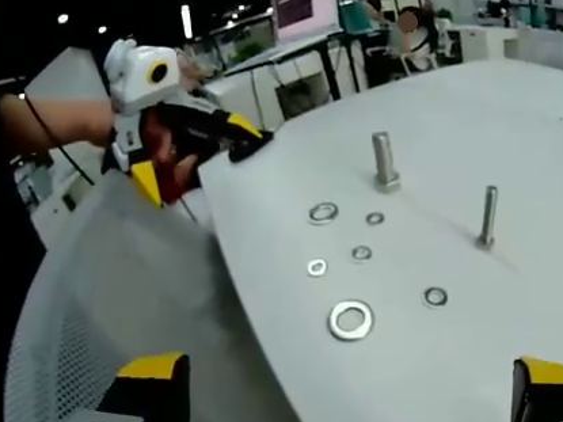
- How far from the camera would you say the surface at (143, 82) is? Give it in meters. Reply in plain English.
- 0.261 m from the camera.
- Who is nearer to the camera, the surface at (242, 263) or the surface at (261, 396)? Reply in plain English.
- Going with the surface at (261, 396).
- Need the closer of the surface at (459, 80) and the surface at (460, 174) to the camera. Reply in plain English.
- The surface at (460, 174) is nearer the lens.
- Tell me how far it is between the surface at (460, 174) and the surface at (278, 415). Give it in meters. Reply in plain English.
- Close to 0.316 m.
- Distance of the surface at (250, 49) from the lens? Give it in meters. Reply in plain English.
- 3.801 m or so.
